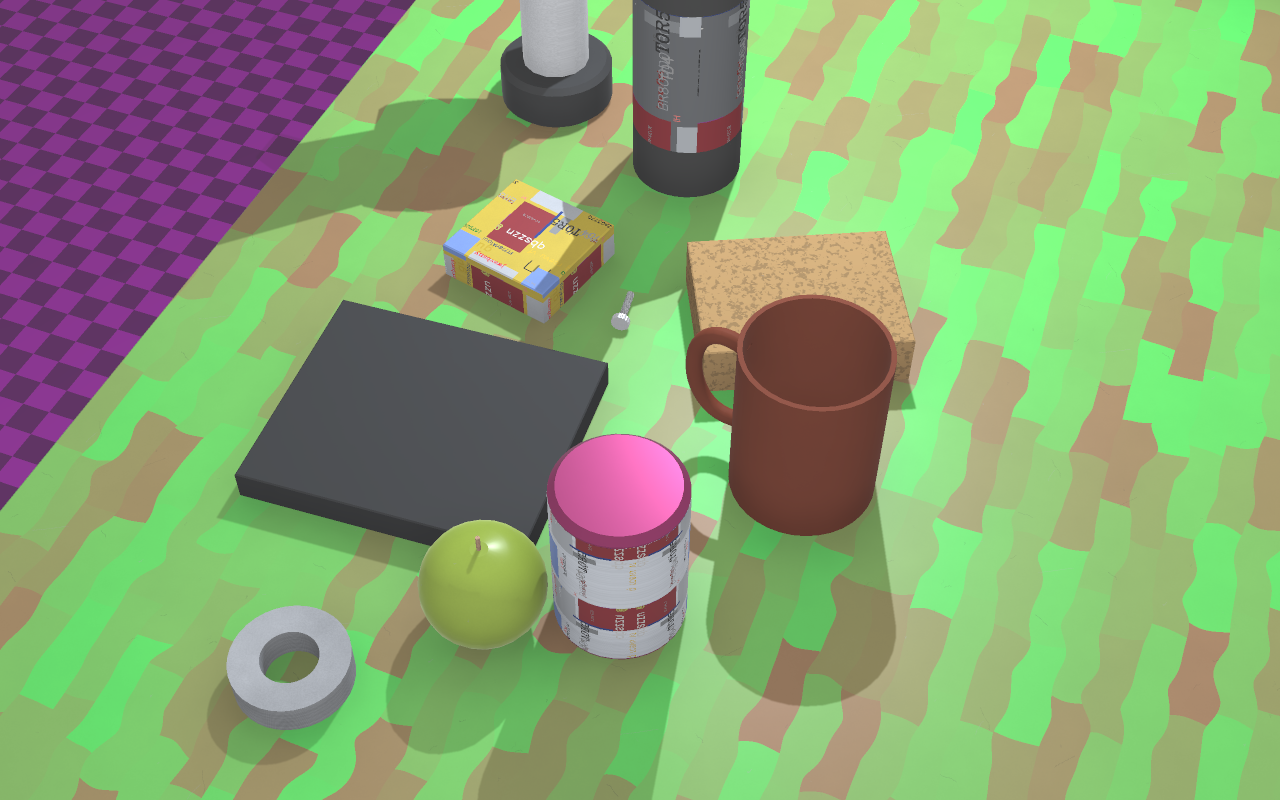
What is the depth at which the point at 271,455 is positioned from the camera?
96.1cm

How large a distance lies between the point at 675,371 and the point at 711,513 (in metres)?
0.114

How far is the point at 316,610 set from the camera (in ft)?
2.925

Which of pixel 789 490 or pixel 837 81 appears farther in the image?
pixel 837 81

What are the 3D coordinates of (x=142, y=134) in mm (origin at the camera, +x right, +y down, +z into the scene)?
(-694, -371, 2291)

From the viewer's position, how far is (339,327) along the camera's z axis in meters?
1.030

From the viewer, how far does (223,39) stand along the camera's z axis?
7.990 feet

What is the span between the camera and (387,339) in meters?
1.023

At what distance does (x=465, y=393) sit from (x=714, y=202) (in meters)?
0.252

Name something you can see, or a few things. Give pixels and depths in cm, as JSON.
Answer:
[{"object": "can", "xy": [619, 544], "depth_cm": 81.2}, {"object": "mug", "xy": [798, 444], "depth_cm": 88.9}]

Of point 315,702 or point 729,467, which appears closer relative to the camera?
point 315,702

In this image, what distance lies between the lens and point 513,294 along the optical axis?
1.059m

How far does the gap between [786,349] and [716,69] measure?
0.220 meters

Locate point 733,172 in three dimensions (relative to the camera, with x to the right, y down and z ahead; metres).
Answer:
(0.065, -0.159, 1.149)

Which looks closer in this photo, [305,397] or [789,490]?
[789,490]

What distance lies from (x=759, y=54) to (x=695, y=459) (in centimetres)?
40.2

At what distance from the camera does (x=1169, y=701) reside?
87.7cm

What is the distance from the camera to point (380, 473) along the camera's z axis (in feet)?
3.126
